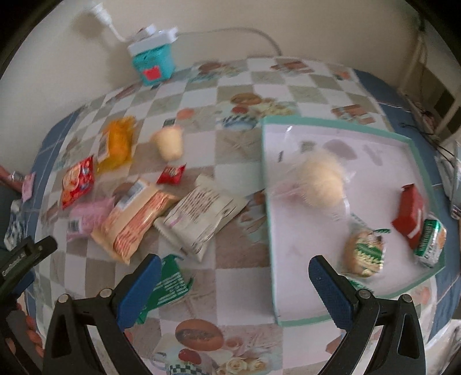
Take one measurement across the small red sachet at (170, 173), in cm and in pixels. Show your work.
Actual size ≈ 2.3 cm
Opposite edges: (170, 166), (170, 185)
Size in the image = 185 − 166 = 19 px
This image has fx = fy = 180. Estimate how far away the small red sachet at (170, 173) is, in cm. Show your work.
Depth = focal length × actual size ÷ size in the image = 180 × 2.3 ÷ 19 = 21.8 cm
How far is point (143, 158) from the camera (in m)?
0.233
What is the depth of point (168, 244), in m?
0.185
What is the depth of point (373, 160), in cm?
20.0
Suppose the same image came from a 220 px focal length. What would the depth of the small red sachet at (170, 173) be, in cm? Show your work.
Depth = focal length × actual size ÷ size in the image = 220 × 2.3 ÷ 19 = 26.6 cm
